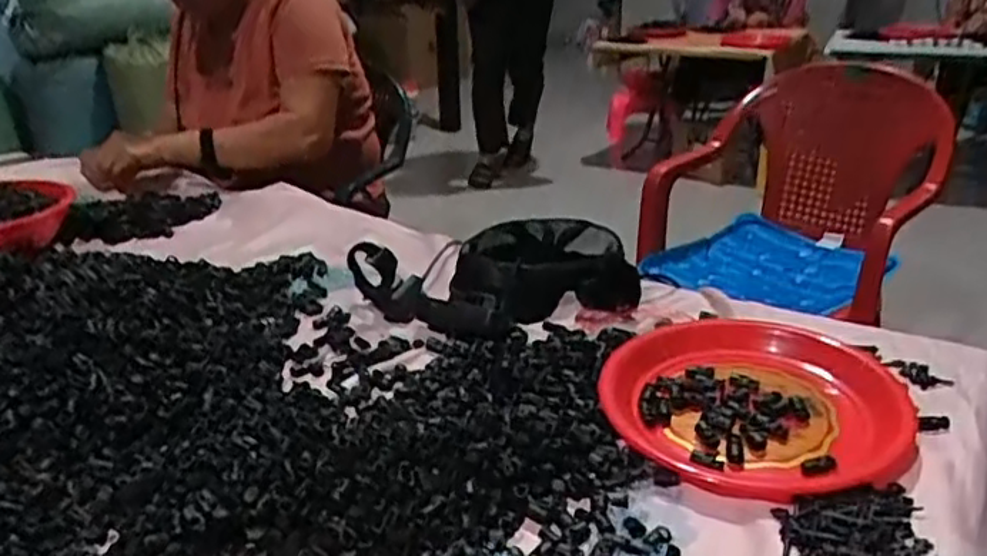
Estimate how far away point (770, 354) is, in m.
0.714
